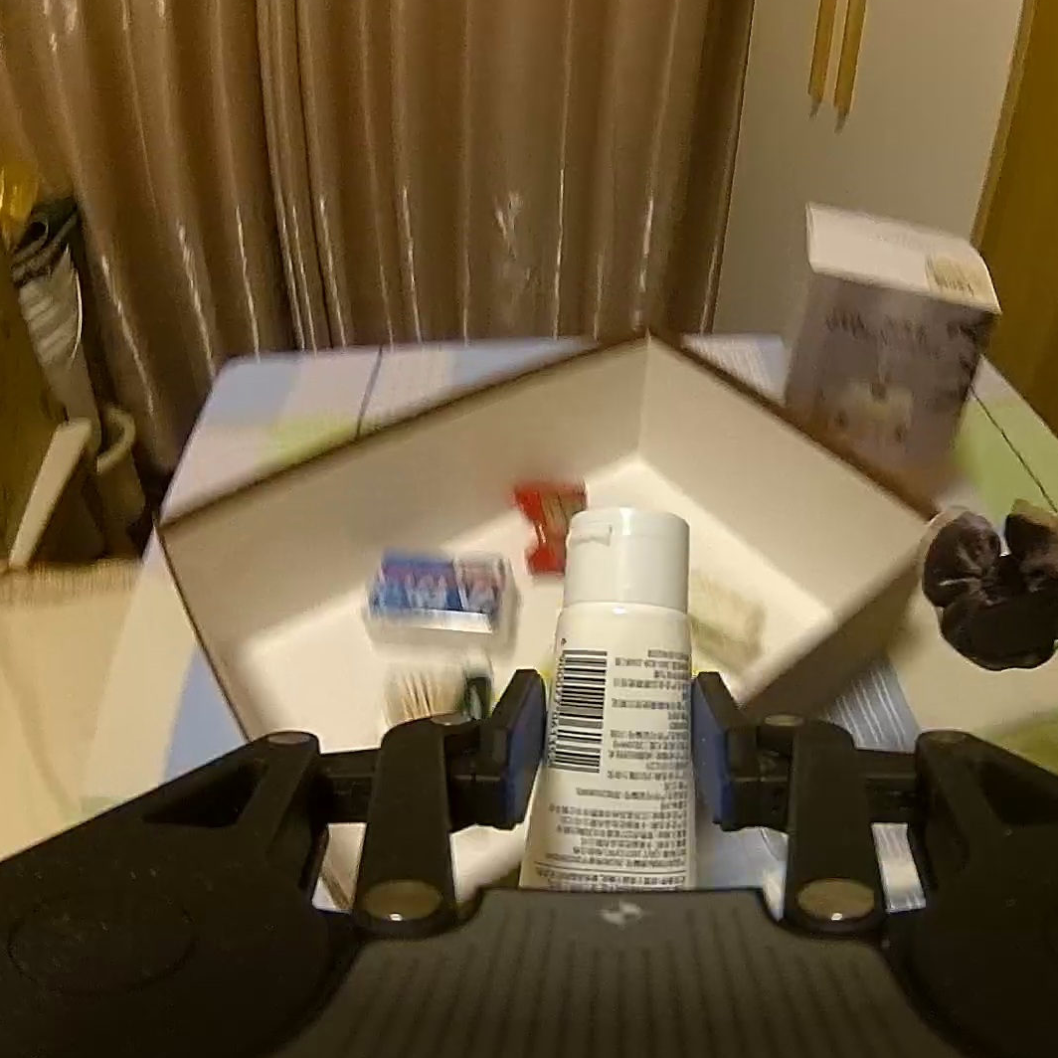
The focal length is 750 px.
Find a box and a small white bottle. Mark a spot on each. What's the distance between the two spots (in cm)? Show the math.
Box: at (903, 307), depth ≈ 45.1 cm
Small white bottle: at (611, 810), depth ≈ 12.9 cm
Gap across the image ≈ 26.5 cm
Depth gap = 45.1 - 12.9 = 32.2 cm
Distance = √(gap across the image² + depth gap²) = √(26.5² + 32.2²) = 41.7 cm
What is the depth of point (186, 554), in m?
0.34
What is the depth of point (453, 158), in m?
1.36
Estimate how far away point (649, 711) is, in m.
0.14
